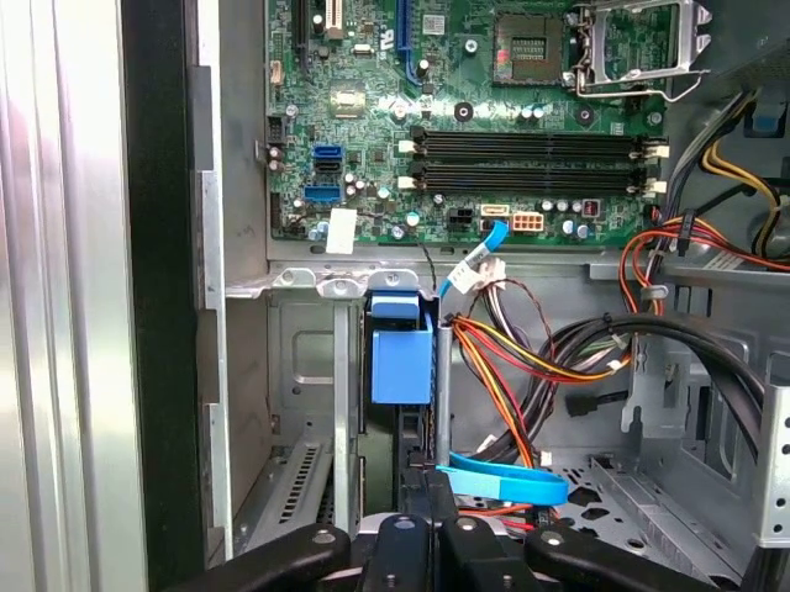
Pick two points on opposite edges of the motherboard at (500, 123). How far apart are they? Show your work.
Physical size ~ 24.3 cm
Edges: (267, 123), (662, 123)
Apparent size = 662 - 267 = 395 px
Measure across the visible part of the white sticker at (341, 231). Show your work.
Physical size ~ 2.3 cm
Edges: (339, 253), (344, 209)
Apparent size = sqrt((344 - 339)**2 + (253 - 209)**2) = 44 px
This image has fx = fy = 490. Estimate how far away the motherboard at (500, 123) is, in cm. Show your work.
Depth = focal length * physical size / apparent size = 490 * 24.3 / 395 = 30.1 cm
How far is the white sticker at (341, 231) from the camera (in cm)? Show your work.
Depth = focal length * physical size / apparent size = 490 * 2.3 / 44 = 25.6 cm
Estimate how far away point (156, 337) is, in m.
0.15
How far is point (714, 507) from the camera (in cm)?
25.4
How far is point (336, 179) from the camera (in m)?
0.30
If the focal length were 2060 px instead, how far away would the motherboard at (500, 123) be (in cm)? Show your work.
Depth = focal length * physical size / apparent size = 2060 * 24.3 / 395 = 126.7 cm
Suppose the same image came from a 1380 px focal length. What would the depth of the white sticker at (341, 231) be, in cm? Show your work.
Depth = focal length * physical size / apparent size = 1380 * 2.3 / 44 = 72.1 cm
